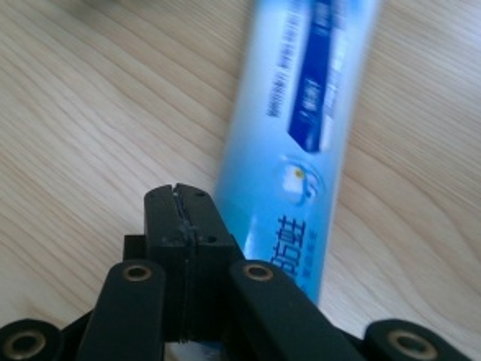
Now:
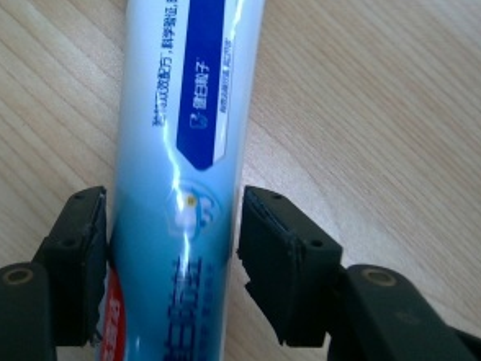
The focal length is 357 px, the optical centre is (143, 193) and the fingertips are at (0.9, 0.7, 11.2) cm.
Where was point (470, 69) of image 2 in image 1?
out of view
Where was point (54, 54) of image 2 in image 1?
[168, 100]
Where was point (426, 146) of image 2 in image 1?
out of view
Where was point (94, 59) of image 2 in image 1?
[202, 103]
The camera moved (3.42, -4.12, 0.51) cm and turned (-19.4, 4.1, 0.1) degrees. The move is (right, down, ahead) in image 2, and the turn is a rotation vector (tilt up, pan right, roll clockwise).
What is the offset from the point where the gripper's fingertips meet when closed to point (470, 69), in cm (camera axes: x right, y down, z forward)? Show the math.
In image 1: out of view, so can't triangulate
Depth by eye ≈ 13.0 cm
Right of the camera = (x − centre x) × depth ÷ focal length = (470 − 143) × 13.0 ÷ 357 = 11.9 cm
Down from the camera = (y − centre y) × depth ÷ focal length = (69 − 193) × 13.0 ÷ 357 = -4.5 cm
Offset = (right, down, depth) − fingertips = (11.9, -4.5, 13.0) − (0.9, 0.7, 11.2) = (11.0, -5.2, 1.8) cm
If I closed now, would that point be between the fingertips? no
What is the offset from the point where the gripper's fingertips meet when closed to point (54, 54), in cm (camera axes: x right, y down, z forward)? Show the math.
In image 1: (168, 100)
Lens distortion: small
With the camera's turn undone = (168, 100) rotated by (19.4, -4.1, -0.1) degrees = (144, -47)
Disparity in y = -47 − 54 = -101 px
Pixels from centre = -47 − 193 = -240 px
Depth = (focal length × move down − pixels from centre × move ahead) ÷ disparity = (357 × (-4.12) − (-240) × 0.51) ÷ (-101) = (-1470.84 − (-122.4)) ÷ (-101) = -1348.44 ÷ (-101) = 13.4 cm
Right of the camera = (x − centre x) × depth ÷ focal length = (54 − 143) × 13.4 ÷ 357 = -3.3 cm
Down from the camera = (y − centre y) × depth ÷ focal length = (54 − 193) × 13.4 ÷ 357 = -5.2 cm
Offset = (right, down, depth) − fingertips = (-3.3, -5.2, 13.4) − (0.9, 0.7, 11.2) = (-4.2, -5.9, 2.2) cm
If I closed now, would that point be between the fingertips? no
